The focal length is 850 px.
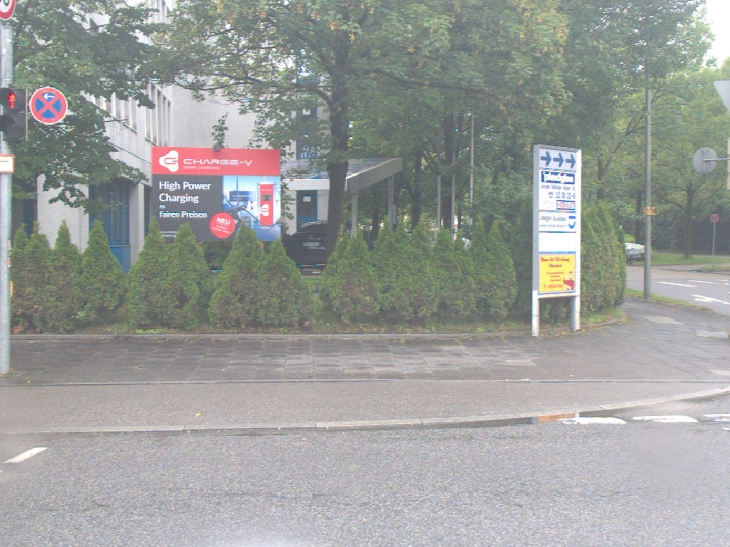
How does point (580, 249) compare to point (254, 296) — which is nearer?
point (254, 296)

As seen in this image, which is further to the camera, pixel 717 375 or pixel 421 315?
pixel 421 315

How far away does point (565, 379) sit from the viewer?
9851mm

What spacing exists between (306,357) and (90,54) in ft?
16.7

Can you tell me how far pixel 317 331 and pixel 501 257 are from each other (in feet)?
10.0

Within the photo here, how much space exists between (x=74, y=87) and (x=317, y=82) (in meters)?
3.82

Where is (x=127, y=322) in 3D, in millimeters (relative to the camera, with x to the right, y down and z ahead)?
(-3511, 688, 12636)

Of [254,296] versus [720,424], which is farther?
[254,296]

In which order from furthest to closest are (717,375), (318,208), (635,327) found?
(318,208) > (635,327) > (717,375)

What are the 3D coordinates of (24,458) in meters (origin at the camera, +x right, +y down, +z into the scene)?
(-2.64, 1.37, 6.65)

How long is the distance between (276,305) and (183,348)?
1.57 metres

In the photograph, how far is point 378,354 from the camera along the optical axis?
11.3 m

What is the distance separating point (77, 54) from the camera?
12.0m

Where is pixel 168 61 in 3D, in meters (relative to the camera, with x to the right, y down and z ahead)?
(-3.18, -3.28, 13.78)

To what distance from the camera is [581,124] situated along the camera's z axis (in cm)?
1949

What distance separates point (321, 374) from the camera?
32.6ft

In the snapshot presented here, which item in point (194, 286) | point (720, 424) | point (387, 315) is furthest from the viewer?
point (387, 315)

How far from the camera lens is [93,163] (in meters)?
13.9

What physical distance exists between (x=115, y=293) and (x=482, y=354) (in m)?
5.35

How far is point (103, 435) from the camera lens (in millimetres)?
7363

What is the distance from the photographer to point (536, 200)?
13.0m

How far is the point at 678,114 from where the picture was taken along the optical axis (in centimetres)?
2599

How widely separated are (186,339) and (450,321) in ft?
13.0
